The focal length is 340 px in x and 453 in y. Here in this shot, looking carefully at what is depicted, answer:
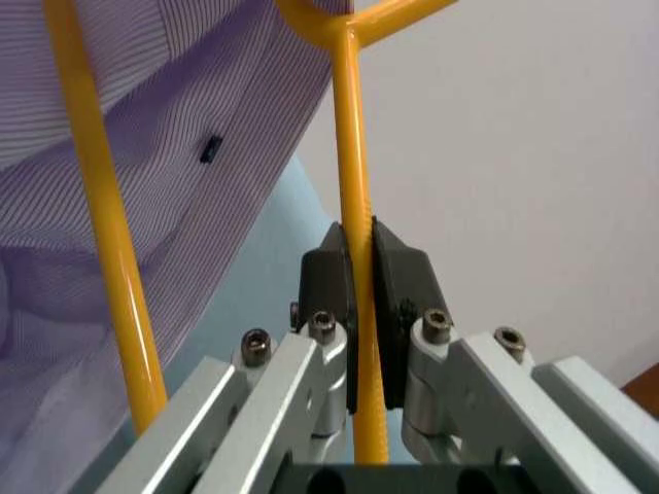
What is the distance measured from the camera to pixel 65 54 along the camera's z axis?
125 millimetres

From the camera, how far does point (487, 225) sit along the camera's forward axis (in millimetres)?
561

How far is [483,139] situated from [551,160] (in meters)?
0.113

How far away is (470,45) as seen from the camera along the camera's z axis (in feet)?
1.769

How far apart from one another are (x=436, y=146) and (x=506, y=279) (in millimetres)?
207

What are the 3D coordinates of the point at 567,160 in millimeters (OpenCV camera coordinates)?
(396, -110, 541)

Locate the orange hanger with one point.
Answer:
(352, 135)

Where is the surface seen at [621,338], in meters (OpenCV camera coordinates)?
(0.500, 0.113, 0.557)

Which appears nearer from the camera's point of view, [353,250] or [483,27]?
[353,250]

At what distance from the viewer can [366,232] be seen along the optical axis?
0.122 metres

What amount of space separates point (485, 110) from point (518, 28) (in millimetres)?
107

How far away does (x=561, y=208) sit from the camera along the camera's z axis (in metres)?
0.548

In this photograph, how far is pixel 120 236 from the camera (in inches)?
4.77

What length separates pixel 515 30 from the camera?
1.744ft

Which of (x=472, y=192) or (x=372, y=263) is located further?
(x=472, y=192)

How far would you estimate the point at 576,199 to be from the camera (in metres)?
0.545

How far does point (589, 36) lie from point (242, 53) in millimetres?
611

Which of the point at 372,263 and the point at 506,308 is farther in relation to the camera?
the point at 506,308
